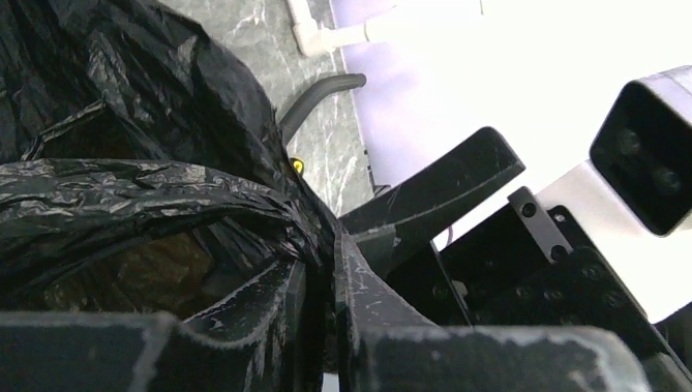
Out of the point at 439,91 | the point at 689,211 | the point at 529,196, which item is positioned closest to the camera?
the point at 689,211

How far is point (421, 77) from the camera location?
0.751 meters

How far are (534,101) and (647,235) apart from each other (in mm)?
577

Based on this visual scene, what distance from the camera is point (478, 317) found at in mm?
167

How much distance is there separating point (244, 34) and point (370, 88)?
0.306 metres

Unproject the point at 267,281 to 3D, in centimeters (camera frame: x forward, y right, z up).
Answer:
(9.8, -1.7, -1.9)

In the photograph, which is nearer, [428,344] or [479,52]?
[428,344]

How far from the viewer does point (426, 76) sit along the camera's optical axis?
74.7 centimetres

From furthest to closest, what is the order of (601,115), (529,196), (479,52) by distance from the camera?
1. (479,52)
2. (601,115)
3. (529,196)

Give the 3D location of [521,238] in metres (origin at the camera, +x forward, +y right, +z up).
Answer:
(0.179, 0.071, -0.017)

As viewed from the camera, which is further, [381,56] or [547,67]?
[381,56]

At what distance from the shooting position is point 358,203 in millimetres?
769

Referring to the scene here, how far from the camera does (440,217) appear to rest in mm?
162

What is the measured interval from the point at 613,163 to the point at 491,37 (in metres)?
0.574

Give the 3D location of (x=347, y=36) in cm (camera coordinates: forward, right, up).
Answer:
(59.7, 0.1, 21.5)

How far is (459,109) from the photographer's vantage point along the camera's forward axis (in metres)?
0.740

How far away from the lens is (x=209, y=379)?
4.4 cm

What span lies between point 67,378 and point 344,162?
0.709 m

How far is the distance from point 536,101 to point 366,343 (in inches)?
28.48

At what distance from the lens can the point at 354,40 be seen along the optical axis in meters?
0.598

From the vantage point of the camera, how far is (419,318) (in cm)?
8.0

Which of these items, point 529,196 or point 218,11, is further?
point 218,11

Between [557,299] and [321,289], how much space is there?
8.5 cm
